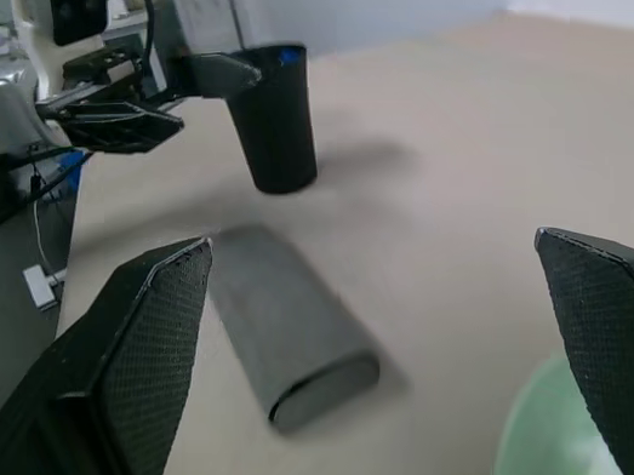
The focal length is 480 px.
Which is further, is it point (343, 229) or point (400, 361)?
point (343, 229)

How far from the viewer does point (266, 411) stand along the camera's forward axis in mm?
224

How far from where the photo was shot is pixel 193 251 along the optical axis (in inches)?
3.58

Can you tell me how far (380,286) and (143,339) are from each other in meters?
0.251

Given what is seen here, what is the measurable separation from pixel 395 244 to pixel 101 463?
29.6 cm

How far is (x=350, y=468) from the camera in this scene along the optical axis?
0.707 ft

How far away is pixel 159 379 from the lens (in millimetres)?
74

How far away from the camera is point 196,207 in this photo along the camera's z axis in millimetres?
446

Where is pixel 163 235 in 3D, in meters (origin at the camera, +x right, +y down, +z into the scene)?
(-0.131, -0.002, 0.416)

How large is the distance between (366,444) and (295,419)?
36 millimetres

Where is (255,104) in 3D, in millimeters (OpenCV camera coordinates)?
(-48, -104, 375)

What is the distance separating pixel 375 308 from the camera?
29.6 cm

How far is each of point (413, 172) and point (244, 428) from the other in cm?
27.1

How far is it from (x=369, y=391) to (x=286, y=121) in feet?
0.761

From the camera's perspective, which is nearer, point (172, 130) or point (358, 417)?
point (358, 417)

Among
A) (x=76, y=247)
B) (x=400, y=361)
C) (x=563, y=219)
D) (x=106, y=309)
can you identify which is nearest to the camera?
(x=106, y=309)

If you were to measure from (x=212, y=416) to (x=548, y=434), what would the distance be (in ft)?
0.529

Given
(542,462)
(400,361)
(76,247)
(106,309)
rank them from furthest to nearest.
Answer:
1. (76,247)
2. (400,361)
3. (542,462)
4. (106,309)

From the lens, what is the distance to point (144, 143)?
0.309 m

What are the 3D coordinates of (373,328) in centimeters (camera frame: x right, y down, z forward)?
(3.4, 5.4, 28.3)

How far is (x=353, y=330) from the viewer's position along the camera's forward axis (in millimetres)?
248

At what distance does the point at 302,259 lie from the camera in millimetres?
350

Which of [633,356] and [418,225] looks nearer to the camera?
[633,356]
